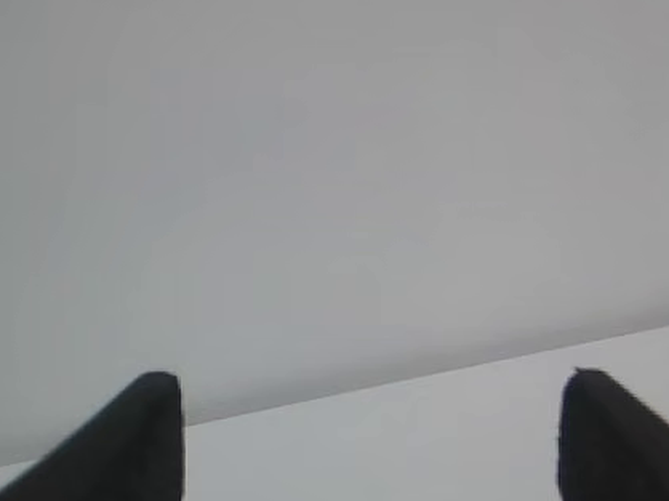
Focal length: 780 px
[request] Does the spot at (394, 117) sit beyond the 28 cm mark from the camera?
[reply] Yes.
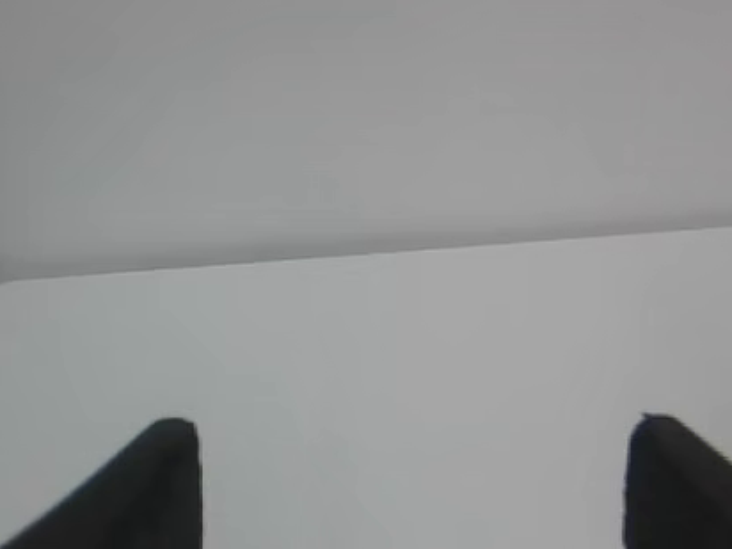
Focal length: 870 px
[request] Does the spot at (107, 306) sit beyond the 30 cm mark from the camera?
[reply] Yes.
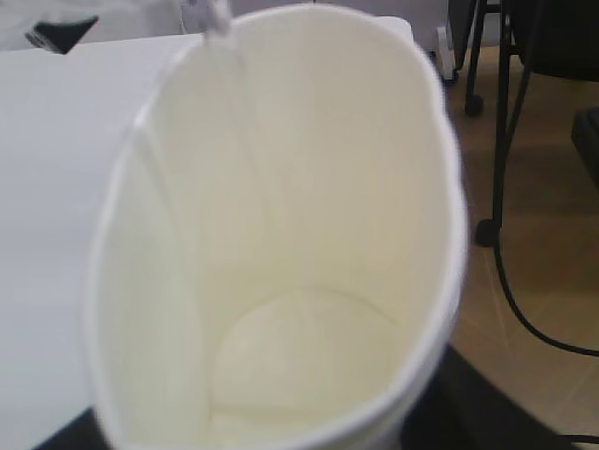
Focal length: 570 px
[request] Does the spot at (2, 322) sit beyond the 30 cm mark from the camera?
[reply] Yes.
